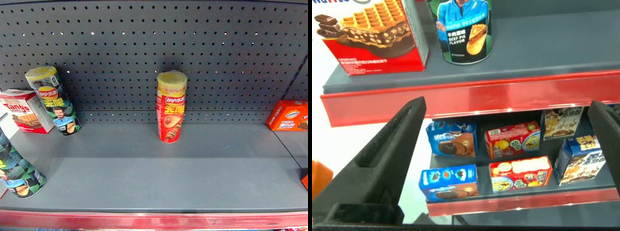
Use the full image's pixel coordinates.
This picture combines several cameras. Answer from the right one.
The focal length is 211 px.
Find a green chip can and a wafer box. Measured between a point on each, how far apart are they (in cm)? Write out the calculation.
Green chip can: pixel (465, 32), depth ≈ 22.9 cm
Wafer box: pixel (368, 32), depth ≈ 21.4 cm
Gap across the image ≈ 9.8 cm
Depth gap = 22.9 - 21.4 = 1.5 cm
Distance = sqrt(gap across the image^2 + depth gap^2) = sqrt(9.8^2 + 1.5^2) = 9.9 cm
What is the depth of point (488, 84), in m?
0.242
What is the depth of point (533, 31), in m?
0.301
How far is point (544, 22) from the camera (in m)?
0.316
